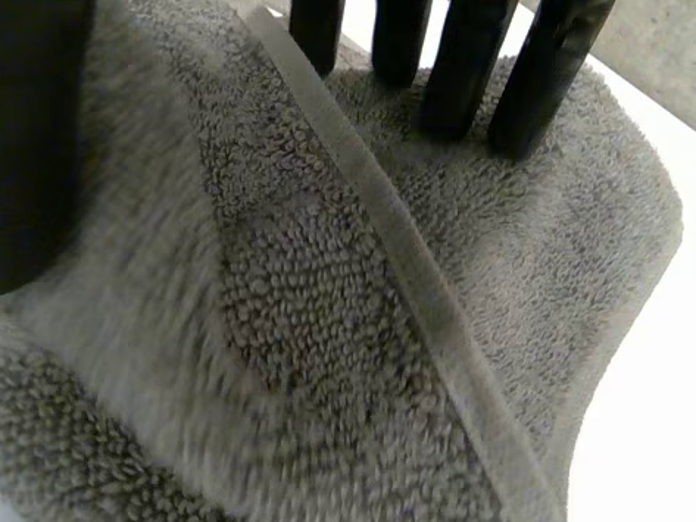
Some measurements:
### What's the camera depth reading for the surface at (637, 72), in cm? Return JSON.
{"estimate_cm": 57.5}

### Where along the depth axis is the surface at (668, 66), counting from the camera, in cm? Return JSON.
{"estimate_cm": 55.7}

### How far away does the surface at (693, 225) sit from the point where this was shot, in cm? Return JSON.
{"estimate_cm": 41.4}

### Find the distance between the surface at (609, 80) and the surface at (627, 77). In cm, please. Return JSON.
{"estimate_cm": 3.0}

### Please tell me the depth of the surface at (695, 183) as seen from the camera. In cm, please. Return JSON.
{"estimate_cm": 46.8}

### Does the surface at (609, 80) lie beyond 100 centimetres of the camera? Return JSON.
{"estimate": false}

